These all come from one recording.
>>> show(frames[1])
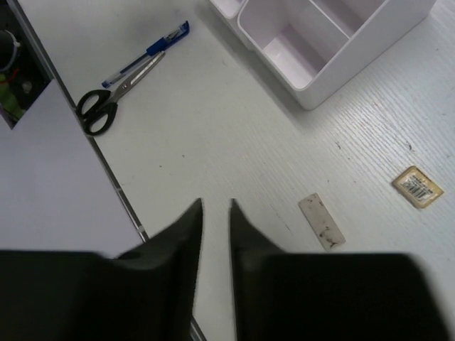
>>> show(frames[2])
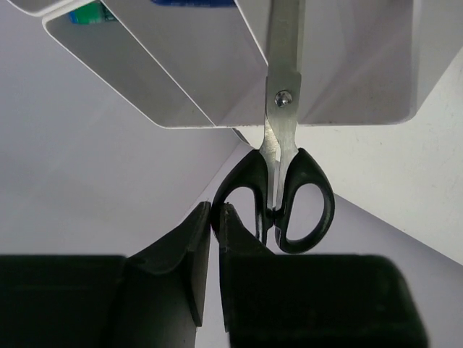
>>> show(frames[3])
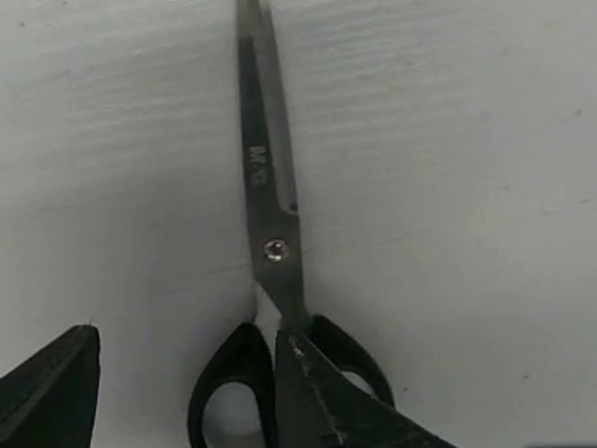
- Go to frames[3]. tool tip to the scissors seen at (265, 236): 4.6 cm
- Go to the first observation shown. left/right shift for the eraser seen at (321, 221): 9.9 cm to the right
